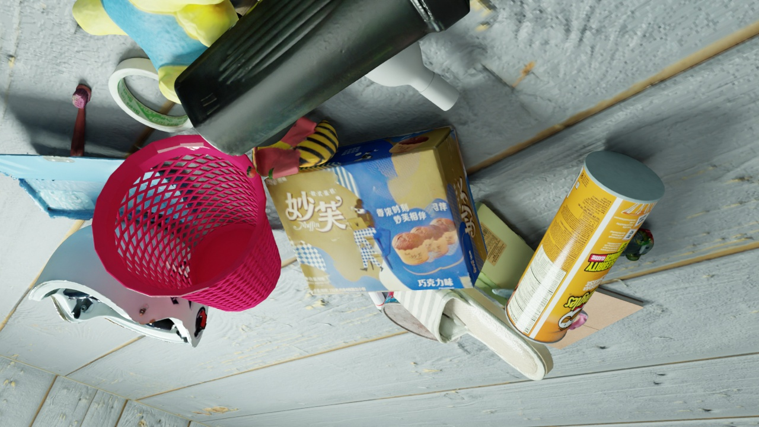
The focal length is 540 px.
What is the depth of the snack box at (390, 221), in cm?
59.2
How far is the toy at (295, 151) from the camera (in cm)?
56.2
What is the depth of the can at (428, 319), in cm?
84.2
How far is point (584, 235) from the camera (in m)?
0.53
